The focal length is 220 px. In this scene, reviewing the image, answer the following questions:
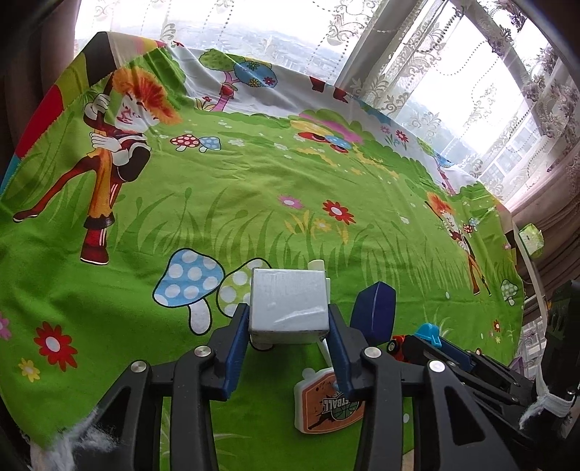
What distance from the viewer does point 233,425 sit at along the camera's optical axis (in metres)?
0.103

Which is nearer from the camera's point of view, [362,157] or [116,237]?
[116,237]

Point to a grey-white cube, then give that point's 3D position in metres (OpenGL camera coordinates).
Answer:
(290, 304), at (0.002, -0.027, -0.108)

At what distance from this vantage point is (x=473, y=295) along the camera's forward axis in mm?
277

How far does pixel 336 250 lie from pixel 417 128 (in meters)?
0.560

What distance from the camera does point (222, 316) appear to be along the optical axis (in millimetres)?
137

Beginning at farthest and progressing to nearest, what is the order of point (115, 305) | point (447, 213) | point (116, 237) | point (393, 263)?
point (447, 213) > point (393, 263) > point (116, 237) > point (115, 305)

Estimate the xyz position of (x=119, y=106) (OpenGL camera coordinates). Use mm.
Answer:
(-191, 165, -162)

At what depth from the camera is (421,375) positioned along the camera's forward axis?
63 mm

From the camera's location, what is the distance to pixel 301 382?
0.389ft

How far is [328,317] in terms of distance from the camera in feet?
0.349

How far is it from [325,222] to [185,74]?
34.8cm

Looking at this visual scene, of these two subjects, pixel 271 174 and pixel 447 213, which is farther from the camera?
pixel 447 213

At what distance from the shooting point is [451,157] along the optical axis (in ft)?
1.767

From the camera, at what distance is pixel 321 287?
0.113 metres

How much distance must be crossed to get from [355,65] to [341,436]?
643mm

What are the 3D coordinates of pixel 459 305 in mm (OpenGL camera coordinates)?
(251, -79, -244)

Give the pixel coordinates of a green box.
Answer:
[531,238]

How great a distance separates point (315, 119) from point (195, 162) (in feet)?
0.980
